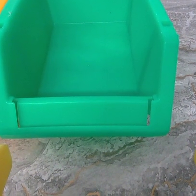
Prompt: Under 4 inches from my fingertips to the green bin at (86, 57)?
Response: Nope.

